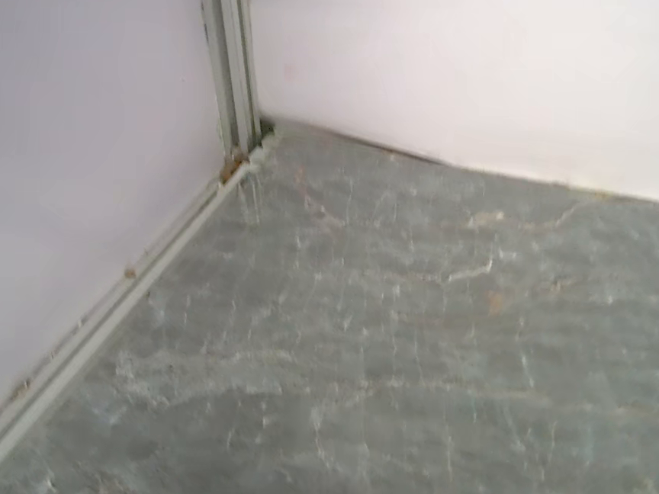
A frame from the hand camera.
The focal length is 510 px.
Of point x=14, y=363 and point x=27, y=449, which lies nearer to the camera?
Point x=27, y=449.
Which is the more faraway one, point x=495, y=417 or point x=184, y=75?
Point x=184, y=75.
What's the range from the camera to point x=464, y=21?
~423 millimeters.
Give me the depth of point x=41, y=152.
~329 millimeters.
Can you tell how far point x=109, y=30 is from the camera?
~366 millimeters.
